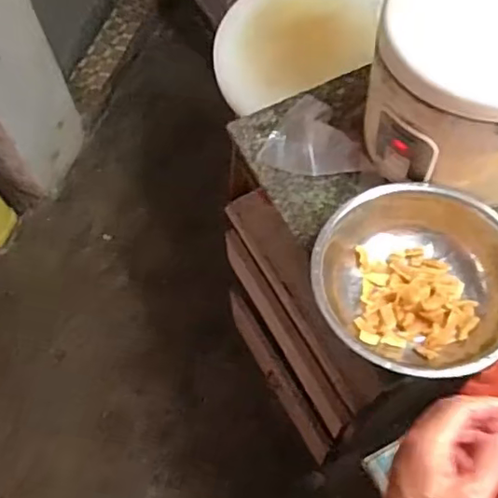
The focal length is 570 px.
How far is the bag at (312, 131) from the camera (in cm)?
83.0
